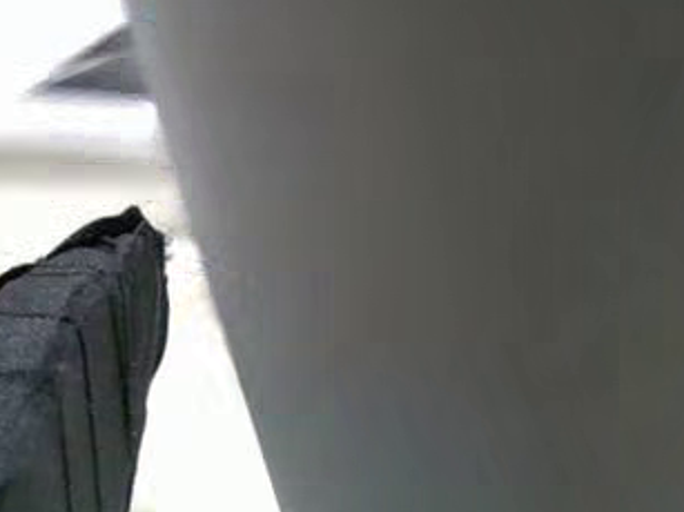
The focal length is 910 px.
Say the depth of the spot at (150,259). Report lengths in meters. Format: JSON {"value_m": 0.101}
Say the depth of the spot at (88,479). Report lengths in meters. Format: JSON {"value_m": 0.075}
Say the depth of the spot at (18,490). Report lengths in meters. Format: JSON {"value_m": 0.064}
